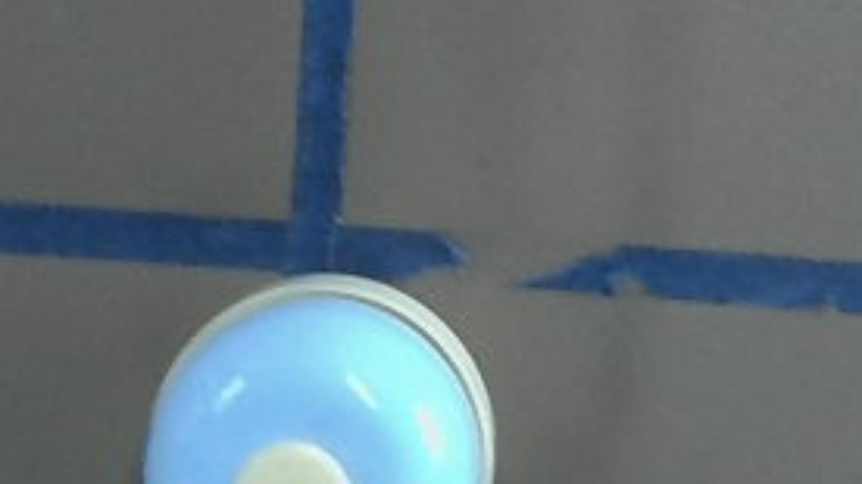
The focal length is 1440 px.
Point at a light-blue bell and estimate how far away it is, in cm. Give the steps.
Location: (320, 460)
Edge pixels: (145, 462), (491, 462)
Size in pixels = 491 - 145 = 346 px
Actual size ≈ 6.0 cm
Distance from the camera = focal length · actual size / size in pixels = 1440 · 6.0 / 346 = 25.0 cm
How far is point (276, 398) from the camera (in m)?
0.244
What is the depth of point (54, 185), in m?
0.285
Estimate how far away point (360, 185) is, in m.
0.284
